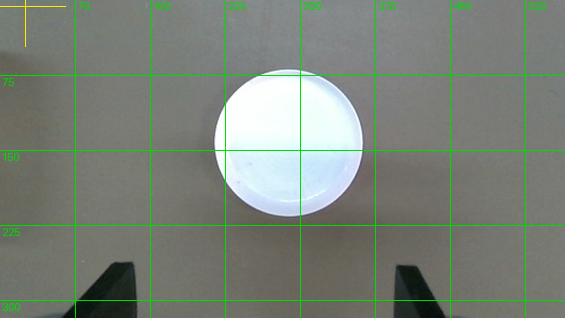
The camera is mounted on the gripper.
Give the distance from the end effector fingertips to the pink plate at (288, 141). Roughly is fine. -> 41 cm.
